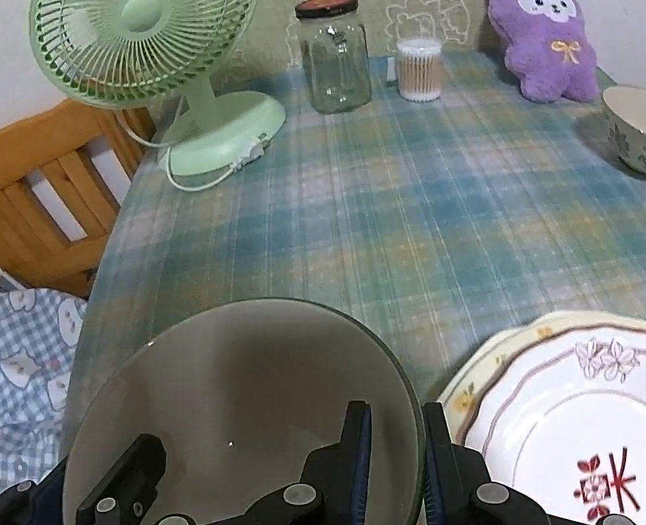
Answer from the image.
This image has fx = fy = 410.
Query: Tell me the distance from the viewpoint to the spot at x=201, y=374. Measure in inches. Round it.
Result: Close to 6in.
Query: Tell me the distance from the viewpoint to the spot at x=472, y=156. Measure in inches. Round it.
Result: Close to 15in.
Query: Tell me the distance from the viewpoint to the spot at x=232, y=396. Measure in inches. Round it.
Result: Close to 6in.
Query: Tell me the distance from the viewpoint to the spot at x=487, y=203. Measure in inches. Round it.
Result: Close to 13in.
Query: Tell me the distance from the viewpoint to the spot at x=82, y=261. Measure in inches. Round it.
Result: Close to 31in.
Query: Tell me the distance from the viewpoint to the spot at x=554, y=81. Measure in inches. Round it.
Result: Close to 16in.
